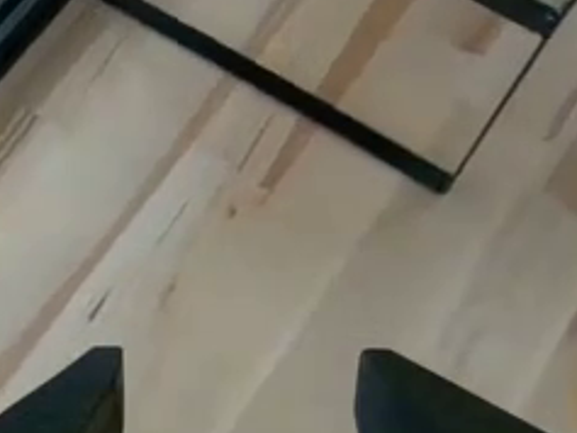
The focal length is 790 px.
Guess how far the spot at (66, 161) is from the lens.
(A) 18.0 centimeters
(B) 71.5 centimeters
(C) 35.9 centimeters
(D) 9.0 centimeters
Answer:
(C) 35.9 centimeters
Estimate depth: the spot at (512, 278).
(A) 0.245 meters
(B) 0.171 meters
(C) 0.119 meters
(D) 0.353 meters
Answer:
(D) 0.353 meters
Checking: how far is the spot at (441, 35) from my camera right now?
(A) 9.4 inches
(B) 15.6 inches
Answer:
(B) 15.6 inches
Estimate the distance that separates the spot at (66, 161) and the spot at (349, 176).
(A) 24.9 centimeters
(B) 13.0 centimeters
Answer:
(B) 13.0 centimeters
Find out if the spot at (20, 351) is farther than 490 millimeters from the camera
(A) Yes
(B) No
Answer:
(B) No
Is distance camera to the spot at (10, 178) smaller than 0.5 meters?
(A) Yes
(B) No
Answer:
(A) Yes
